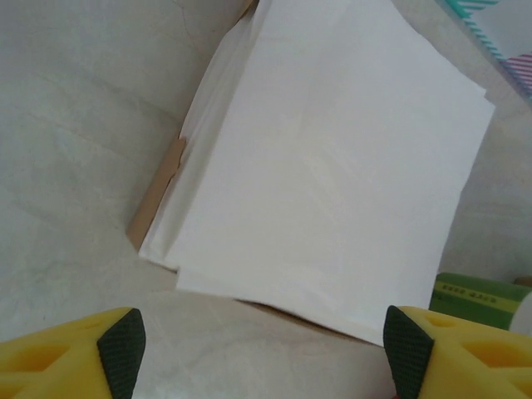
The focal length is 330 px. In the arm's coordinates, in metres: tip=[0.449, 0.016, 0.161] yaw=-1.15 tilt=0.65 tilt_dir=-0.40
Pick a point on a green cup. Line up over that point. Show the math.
Green cup: at (495, 303)
Where the gripper would land: (188, 270)
Error right in the picture ≈ 0.248 m
Error up in the picture ≈ -0.054 m
Picture right, in the arm's axes = (cos(yaw), sin(yaw)) = (cos(-1.15), sin(-1.15)) = (0.408, -0.913)
Picture up, in the arm's axes = (-sin(yaw), cos(yaw)) = (0.913, 0.408)
Move = error right × picture right + error up × picture up = 0.248 × (0.408, -0.913) + (-0.054) × (0.913, 0.408) = (0.052, -0.248) m
New position = tip + move = (0.449, 0.016) + (0.052, -0.248) = (0.501, -0.232) m
Distance to move = √(0.052² + (-0.248)²) = 0.253 m
Lined up before moving (within 0.02 m)? 0.253 ≥ 0.02, so no
